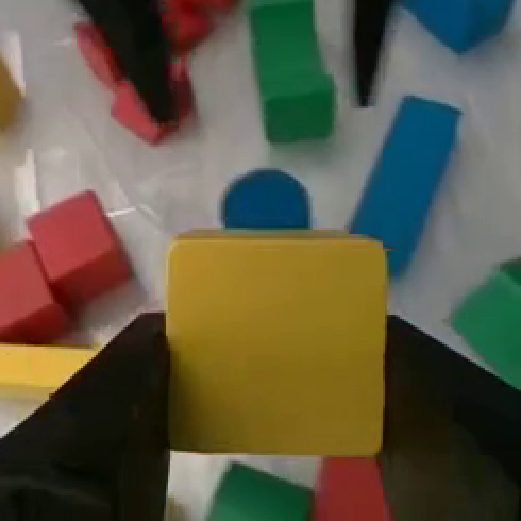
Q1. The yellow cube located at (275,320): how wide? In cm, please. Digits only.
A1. 2.9

